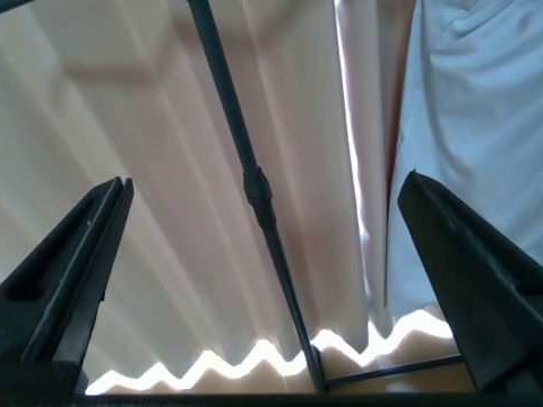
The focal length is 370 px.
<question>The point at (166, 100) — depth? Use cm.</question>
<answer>around 64.4 centimetres</answer>
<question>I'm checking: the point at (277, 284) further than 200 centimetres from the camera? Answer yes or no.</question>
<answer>no</answer>
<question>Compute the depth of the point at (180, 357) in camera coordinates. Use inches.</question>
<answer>around 46.9 inches</answer>
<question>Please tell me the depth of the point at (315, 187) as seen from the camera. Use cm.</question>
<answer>around 77.8 centimetres</answer>
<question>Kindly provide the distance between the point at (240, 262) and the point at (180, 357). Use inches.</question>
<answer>around 18.6 inches</answer>
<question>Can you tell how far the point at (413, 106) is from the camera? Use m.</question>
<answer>around 0.624 metres</answer>
